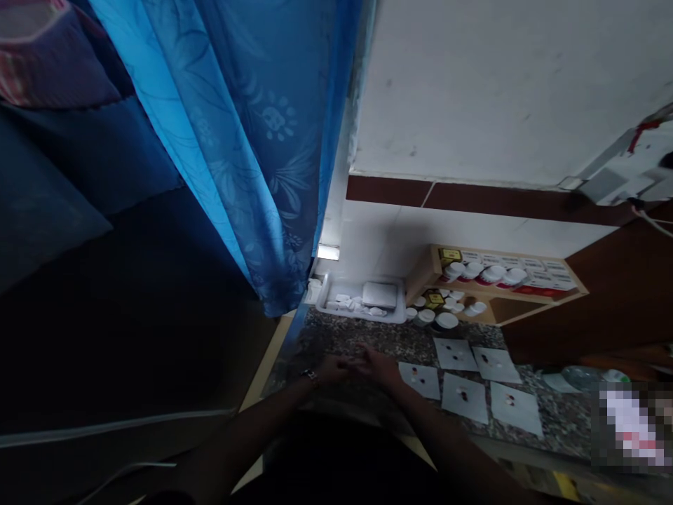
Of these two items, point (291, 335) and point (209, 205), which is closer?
point (209, 205)

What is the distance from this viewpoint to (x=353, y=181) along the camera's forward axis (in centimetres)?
45.0

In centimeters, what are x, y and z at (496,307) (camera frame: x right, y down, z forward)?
(53.2, 24.2, 77.5)

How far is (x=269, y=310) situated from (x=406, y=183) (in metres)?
0.77

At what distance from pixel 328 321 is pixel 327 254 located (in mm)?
281

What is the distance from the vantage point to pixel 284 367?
0.60m

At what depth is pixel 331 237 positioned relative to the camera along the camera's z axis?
28.35 inches

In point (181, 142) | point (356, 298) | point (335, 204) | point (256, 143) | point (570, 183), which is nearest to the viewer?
point (256, 143)

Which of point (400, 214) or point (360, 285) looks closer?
point (400, 214)

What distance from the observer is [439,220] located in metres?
0.50

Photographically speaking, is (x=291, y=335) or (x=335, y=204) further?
(x=291, y=335)

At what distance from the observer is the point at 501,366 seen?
0.64 m

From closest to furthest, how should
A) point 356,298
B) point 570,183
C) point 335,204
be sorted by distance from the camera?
point 570,183 → point 335,204 → point 356,298

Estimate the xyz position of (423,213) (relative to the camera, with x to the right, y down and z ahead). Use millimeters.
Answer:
(188, -115, 496)

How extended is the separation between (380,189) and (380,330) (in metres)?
0.54

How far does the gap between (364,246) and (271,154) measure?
0.42m

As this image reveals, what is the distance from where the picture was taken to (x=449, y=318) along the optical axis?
0.63 metres

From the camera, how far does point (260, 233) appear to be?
0.53m

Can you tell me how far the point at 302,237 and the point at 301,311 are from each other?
1.256ft

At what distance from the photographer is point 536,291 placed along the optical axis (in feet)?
1.76

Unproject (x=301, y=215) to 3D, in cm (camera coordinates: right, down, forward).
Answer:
(-6.6, -9.2, 40.8)

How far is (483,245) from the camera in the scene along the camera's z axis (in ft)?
1.81

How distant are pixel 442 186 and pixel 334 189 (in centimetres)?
23.2
